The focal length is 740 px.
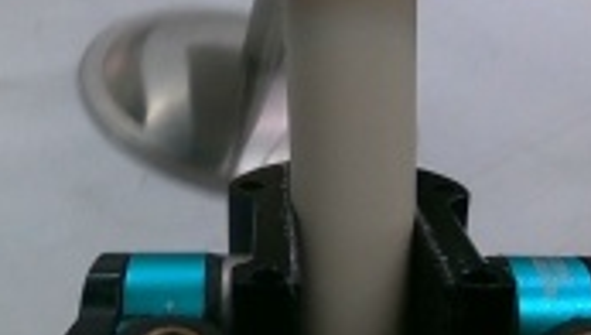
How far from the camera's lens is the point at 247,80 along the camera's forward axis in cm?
32.1

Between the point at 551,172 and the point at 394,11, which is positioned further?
the point at 551,172

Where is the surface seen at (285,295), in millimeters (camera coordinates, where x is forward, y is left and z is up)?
(78, 1, -14)

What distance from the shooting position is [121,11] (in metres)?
0.365

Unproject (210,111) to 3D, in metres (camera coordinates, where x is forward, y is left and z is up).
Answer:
(0.304, 0.035, 0.023)

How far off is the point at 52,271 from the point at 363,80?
17.5cm

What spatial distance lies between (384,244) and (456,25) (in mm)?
388

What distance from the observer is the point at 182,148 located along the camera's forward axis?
282 millimetres

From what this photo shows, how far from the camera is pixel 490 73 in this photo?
0.409 metres

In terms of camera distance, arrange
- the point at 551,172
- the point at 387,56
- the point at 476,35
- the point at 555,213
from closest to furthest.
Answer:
the point at 387,56
the point at 555,213
the point at 551,172
the point at 476,35

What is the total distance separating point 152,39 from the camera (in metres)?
0.340

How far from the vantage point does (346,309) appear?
0.278 ft

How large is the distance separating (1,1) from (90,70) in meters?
0.071

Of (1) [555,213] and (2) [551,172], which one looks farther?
(2) [551,172]

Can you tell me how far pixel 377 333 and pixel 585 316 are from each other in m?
0.022

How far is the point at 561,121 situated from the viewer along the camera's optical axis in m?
0.386

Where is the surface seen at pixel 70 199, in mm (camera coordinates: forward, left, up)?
(252, 78, -11)

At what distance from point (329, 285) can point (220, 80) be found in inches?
9.73

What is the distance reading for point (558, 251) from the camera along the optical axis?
0.973ft

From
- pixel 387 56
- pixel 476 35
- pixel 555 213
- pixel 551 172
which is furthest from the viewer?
pixel 476 35

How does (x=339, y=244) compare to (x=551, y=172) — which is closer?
(x=339, y=244)

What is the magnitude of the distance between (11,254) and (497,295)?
0.187 metres

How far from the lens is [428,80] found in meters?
0.386
